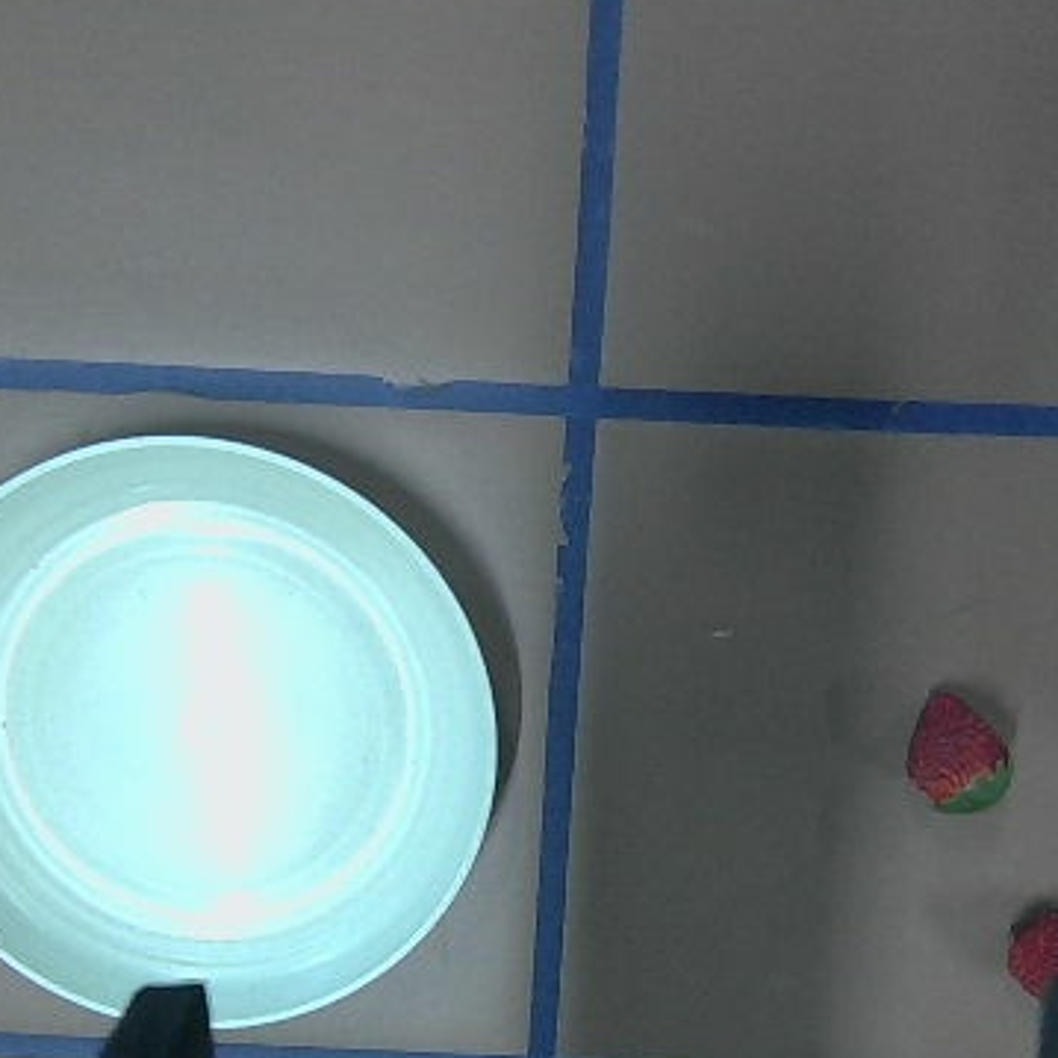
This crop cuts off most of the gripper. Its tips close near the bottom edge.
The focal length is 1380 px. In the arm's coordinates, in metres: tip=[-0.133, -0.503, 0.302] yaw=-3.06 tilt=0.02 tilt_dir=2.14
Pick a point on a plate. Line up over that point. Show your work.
Plate: pixel (190, 702)
Going straight down, the gripper lands at: (573, 600)
Error right in the picture ≈ -0.128 m
Error up in the picture ≈ -0.031 m
Picture right, in the arm's axes = (cos(yaw), sin(yaw)) = (cos(-3.06), sin(-3.06)) = (-0.997, -0.082)
Picture up, in the arm's axes = (-sin(yaw), cos(yaw)) = (0.082, -0.997)
Move = error right · picture right + error up · picture up = -0.128 · (-0.997, -0.082) + (-0.031) · (0.082, -0.997) = (0.125, 0.041) m
New position = tip + move = (-0.133, -0.503) + (0.125, 0.041) = (-0.008, -0.462) m
Distance to move = √(0.125² + 0.041²) = 0.132 m
Lined up already (within 0.02 m)? 0.132 ≥ 0.02, so no
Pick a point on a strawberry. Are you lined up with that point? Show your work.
Strawberry: pixel (956, 750)
Going straight down, the gripper lands at: (573, 600)
Error right in the picture ≈ 0.122 m
Error up in the picture ≈ -0.047 m
Picture right, in the arm's axes = (cos(yaw), sin(yaw)) = (cos(-3.06), sin(-3.06)) = (-0.997, -0.082)
Picture up, in the arm's axes = (-sin(yaw), cos(yaw)) = (0.082, -0.997)
Move = error right · picture right + error up · picture up = 0.122 · (-0.997, -0.082) + (-0.047) · (0.082, -0.997) = (-0.125, 0.037) m
New position = tip + move = (-0.133, -0.503) + (-0.125, 0.037) = (-0.258, -0.466) m
Distance to move = √((-0.125)² + 0.037²) = 0.130 m
Lined up (within 0.02 m)? 0.130 ≥ 0.02, so no
